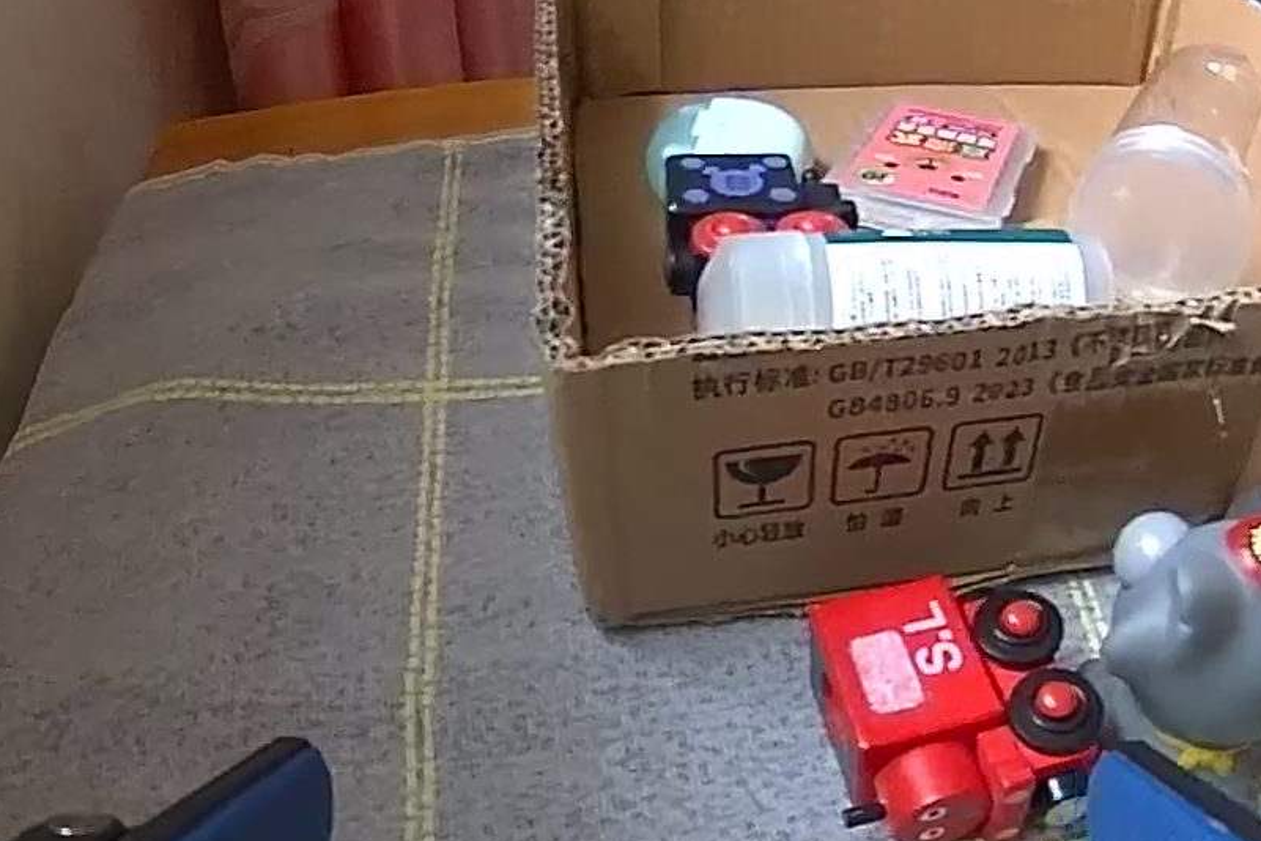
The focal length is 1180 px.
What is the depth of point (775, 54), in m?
0.428
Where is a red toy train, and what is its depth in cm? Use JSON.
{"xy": [956, 718], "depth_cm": 21.4}
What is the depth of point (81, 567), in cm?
26.7
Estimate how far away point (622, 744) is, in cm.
24.3
